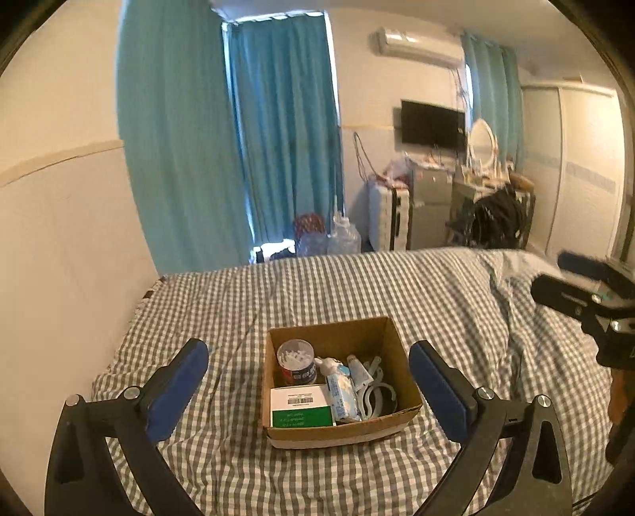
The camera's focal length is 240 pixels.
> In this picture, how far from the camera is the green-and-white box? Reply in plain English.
I'd say 30.9 centimeters.
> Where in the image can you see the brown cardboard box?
<391, 334>
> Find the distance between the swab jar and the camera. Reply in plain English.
Somewhere near 37.4 centimeters.
